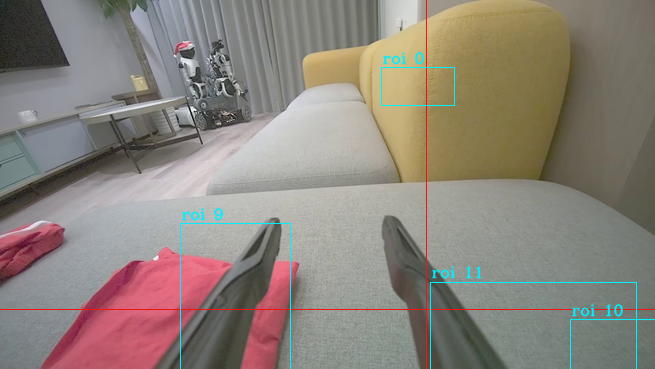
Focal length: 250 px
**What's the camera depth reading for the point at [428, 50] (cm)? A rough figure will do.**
51 cm

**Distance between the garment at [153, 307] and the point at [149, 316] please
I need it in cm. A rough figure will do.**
1 cm

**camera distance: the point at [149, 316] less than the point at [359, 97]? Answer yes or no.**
yes

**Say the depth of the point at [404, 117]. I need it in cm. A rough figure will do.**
64 cm

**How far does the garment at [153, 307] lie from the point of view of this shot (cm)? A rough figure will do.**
24 cm

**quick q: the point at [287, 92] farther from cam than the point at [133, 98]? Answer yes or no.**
yes

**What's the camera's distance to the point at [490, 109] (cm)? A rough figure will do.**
51 cm

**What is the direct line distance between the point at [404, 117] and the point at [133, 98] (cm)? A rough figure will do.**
299 cm

